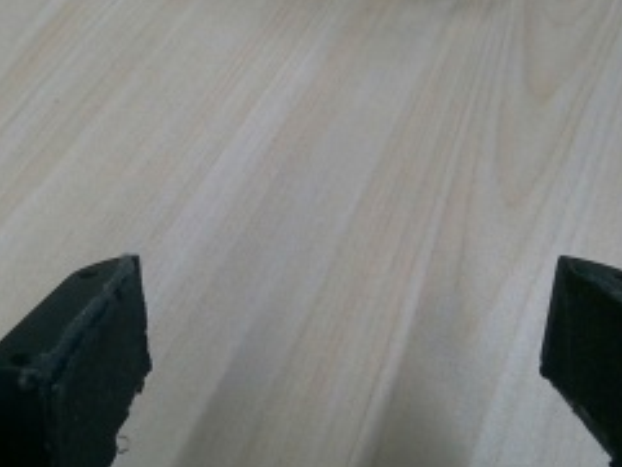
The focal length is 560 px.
Measured in 3D, the distance from the spot at (597, 68) to the spot at (282, 396) is 151 mm.
Measured in 3D, the distance from the spot at (285, 272) to the spot at (300, 86) is 65 mm.
Measured in 3D, the distance from the spot at (153, 261) to the spot at (135, 445) is 46 mm.
In camera coordinates, the spot at (153, 261) has a depth of 143 mm.
The distance between the lens and the spot at (597, 68) is 190 mm.
The estimated depth of the spot at (285, 272) from the camera is 144 mm.
The z-distance from the camera to the spot at (282, 396) is 128 mm.
